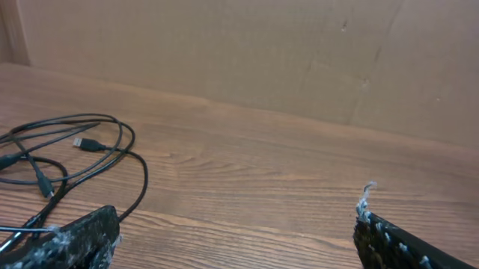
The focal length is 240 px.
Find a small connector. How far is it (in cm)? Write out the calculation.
Position in the image: (88, 145)
Edge pixels: (73, 142), (106, 147)
Size in pixels = √((106 - 73)² + (147 - 142)²) = 33 px
Physical size ≈ 4.8 cm
Depth = focal length · physical size / size in pixels = 240 · 4.8 / 33 = 34.9 cm
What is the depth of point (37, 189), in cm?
28.9
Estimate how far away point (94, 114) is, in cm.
44.9
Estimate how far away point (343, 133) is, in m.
0.590
